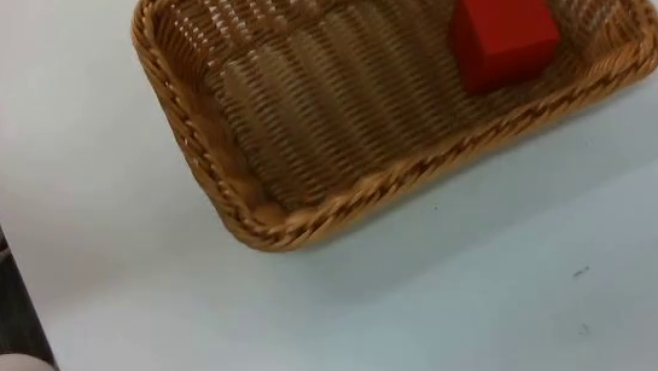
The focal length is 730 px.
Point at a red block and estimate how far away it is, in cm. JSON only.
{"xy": [504, 34], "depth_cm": 44.6}
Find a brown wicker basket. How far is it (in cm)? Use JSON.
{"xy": [316, 103], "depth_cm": 49.3}
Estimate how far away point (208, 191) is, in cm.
42.2
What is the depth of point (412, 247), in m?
0.47
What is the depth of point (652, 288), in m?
0.46
